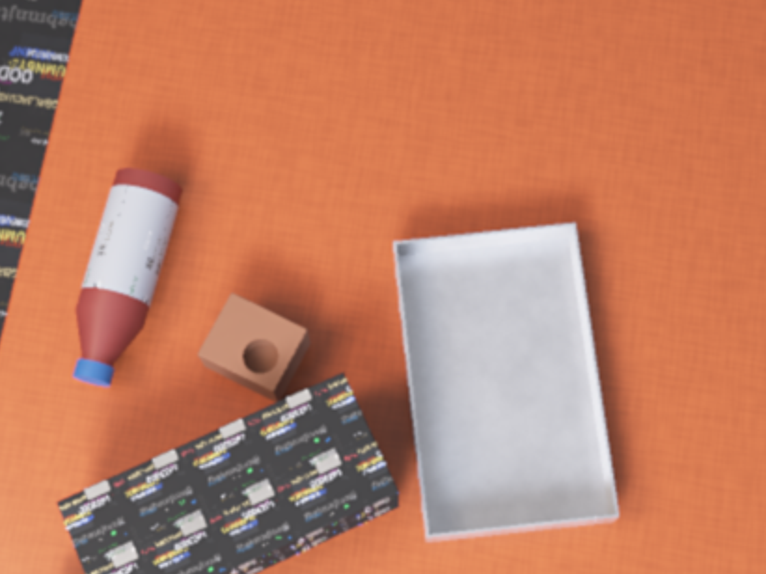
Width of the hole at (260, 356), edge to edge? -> 0.03 m
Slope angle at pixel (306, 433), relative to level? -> 0°
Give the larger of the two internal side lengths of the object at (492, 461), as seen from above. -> 0.23 m
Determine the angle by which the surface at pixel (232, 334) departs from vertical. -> 90°
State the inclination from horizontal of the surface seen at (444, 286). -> 0°
